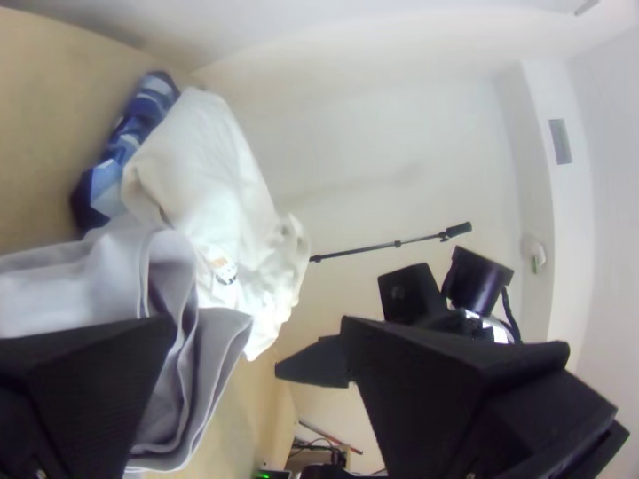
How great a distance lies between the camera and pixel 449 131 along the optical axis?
5.288ft

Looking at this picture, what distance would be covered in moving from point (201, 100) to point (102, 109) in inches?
4.19

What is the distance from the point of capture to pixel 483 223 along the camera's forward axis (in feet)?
5.756

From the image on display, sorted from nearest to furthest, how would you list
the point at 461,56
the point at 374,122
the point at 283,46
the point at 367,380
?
the point at 367,380, the point at 283,46, the point at 461,56, the point at 374,122

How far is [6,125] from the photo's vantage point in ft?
0.384

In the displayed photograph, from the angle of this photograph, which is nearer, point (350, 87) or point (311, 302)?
point (350, 87)

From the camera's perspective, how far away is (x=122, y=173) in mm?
198

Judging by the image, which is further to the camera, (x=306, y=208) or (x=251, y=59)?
(x=306, y=208)

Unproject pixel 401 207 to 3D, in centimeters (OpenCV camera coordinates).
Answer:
(48.8, -18.8, 175.7)

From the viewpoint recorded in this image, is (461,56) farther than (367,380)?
Yes

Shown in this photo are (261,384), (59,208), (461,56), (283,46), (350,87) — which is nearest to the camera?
(59,208)

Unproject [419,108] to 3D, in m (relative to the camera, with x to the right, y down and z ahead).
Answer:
(0.600, -0.733, 1.580)

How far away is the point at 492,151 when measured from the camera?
1630mm

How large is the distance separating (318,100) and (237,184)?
4.668ft

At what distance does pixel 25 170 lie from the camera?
0.448 feet

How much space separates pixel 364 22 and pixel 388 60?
40.6cm

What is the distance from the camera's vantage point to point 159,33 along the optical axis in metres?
0.491

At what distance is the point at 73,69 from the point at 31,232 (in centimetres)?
16.7

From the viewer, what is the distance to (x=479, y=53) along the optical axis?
3.427ft

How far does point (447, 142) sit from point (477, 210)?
45.5 centimetres

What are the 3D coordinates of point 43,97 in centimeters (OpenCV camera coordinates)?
(-21.4, -12.1, 15.0)

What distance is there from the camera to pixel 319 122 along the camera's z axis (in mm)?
1628

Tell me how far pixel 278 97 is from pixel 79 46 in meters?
1.202
